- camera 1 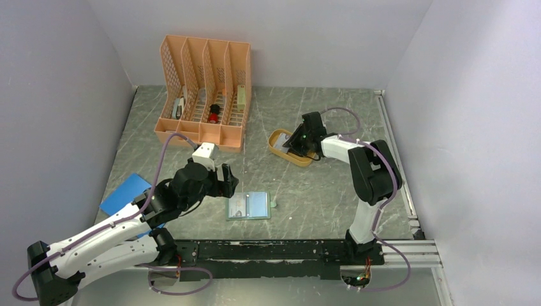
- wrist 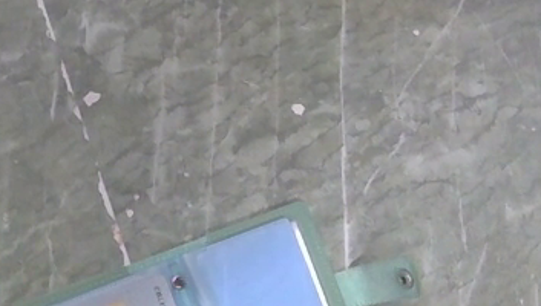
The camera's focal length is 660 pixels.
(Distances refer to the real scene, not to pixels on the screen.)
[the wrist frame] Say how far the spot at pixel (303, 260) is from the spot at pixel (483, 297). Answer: approx. 121 mm
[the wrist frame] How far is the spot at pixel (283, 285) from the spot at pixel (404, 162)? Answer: approx. 112 mm
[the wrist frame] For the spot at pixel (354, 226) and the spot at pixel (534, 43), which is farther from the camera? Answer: the spot at pixel (534, 43)
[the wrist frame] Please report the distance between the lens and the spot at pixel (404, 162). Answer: approx. 391 mm
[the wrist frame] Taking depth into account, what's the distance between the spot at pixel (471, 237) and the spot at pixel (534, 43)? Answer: approx. 142 mm
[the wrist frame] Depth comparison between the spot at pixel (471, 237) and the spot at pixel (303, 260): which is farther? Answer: the spot at pixel (471, 237)
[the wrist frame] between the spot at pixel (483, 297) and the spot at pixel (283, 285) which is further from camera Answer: the spot at pixel (483, 297)
